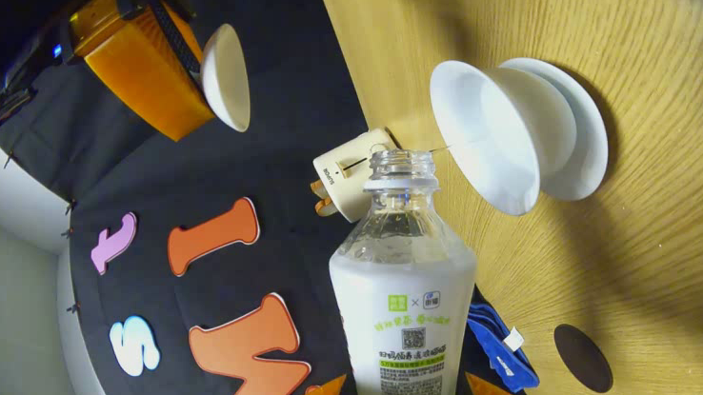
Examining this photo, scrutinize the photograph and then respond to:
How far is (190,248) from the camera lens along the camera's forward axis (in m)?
0.69

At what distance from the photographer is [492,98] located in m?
0.13

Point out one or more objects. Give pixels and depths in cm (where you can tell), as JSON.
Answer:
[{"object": "dark round coaster", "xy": [581, 360], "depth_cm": 19.7}, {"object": "wooden table", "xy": [698, 218]}, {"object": "white teacup", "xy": [483, 134], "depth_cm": 14.7}, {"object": "clear water bottle", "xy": [403, 315]}, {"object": "white saucer", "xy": [586, 128], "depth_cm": 9.7}]

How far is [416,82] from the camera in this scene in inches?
12.05

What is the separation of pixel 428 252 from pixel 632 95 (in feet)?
0.35

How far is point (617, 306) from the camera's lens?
127 millimetres

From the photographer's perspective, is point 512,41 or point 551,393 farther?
point 551,393

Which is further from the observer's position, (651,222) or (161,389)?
(161,389)

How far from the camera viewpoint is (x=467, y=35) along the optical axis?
16.7cm

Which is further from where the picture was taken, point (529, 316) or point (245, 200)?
point (245, 200)

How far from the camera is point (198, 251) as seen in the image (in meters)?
0.69

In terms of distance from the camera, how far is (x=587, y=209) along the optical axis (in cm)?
13.6

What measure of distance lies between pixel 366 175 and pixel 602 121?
0.45 meters

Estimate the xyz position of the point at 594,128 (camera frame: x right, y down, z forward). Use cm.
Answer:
(9.5, -3.8, 9.2)

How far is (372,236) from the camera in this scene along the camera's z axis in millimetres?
101

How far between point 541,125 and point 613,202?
7.1 centimetres

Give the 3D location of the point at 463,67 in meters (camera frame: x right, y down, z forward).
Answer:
(0.042, -0.062, 0.108)

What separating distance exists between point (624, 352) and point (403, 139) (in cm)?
44.7
